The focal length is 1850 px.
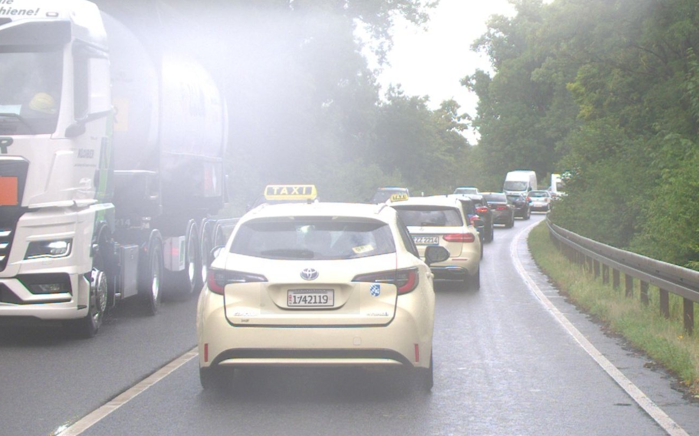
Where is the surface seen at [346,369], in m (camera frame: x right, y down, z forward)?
(-0.02, 1.04, 12.78)

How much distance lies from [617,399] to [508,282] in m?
17.7

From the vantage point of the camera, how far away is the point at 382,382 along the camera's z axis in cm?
1296

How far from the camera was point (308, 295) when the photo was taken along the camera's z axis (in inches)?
506

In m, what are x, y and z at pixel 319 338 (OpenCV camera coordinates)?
(-0.21, 0.83, 12.74)

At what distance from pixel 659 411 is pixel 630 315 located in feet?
27.8

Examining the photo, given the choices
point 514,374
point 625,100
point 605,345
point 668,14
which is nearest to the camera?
point 514,374

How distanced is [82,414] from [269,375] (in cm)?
131

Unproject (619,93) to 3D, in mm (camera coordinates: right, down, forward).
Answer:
(10336, -4730, 70484)

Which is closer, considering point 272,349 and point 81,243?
point 272,349

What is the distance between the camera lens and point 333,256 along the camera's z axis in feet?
44.3

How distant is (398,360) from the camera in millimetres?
12720

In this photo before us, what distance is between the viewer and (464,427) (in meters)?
12.0

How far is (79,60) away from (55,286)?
3145mm

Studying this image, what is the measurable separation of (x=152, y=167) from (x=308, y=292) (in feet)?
34.7

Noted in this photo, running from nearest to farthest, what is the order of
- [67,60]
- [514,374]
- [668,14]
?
[514,374] → [67,60] → [668,14]

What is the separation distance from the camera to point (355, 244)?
1485 centimetres

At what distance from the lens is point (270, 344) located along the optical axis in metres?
12.8

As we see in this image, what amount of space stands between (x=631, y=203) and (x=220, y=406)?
33.6 meters

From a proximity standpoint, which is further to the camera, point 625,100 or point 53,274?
point 625,100

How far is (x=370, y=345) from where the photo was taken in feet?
41.9

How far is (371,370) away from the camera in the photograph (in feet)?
41.9

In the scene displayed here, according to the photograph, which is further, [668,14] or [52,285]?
[668,14]
